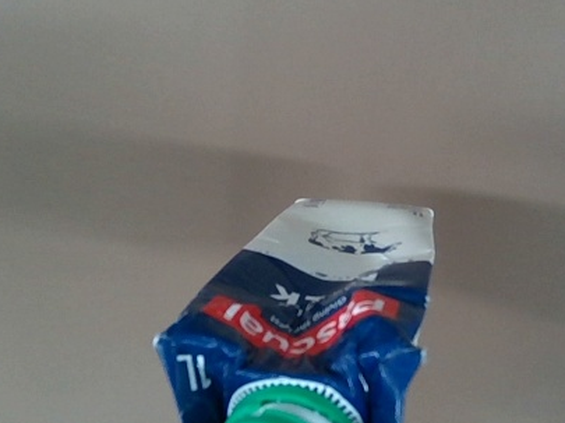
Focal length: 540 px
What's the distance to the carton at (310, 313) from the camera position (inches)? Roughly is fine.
6 inches
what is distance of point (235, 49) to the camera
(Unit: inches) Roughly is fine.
16 inches
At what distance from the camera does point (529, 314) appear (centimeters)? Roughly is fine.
43 centimeters
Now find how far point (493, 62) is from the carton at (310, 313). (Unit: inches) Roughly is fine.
11 inches
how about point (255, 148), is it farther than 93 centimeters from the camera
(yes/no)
No
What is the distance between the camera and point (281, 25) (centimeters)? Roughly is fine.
39 centimeters
